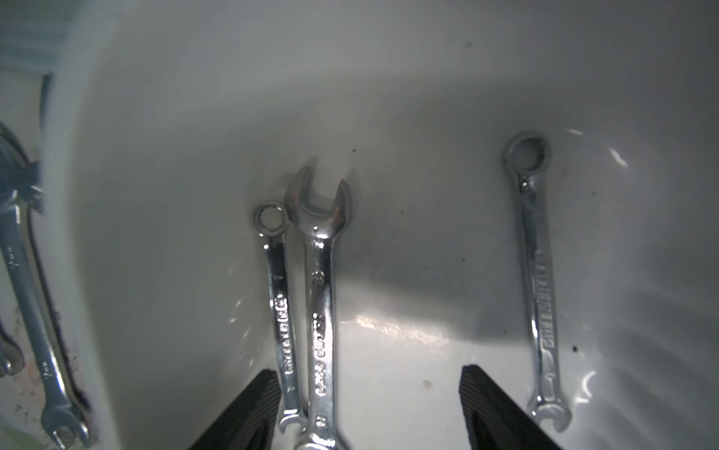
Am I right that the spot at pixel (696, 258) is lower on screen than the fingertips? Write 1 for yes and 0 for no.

0

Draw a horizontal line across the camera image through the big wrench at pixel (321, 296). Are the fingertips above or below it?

below

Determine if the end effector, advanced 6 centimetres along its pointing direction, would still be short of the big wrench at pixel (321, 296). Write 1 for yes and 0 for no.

0

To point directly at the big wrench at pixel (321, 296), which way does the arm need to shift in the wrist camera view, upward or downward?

up

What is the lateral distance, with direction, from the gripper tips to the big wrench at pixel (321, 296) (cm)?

1.9 to the left

